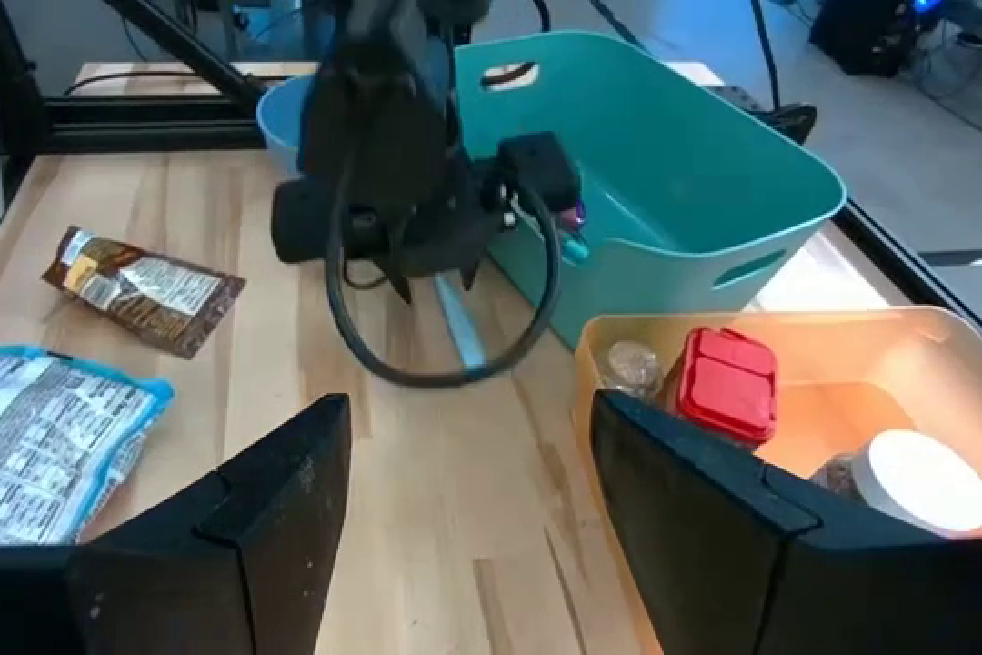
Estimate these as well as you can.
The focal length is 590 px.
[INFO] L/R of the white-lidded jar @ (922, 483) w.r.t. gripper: Right.
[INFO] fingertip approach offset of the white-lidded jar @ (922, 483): 10 centimeters.
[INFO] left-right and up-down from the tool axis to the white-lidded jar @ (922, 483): Right 19 centimeters and down 9 centimeters.
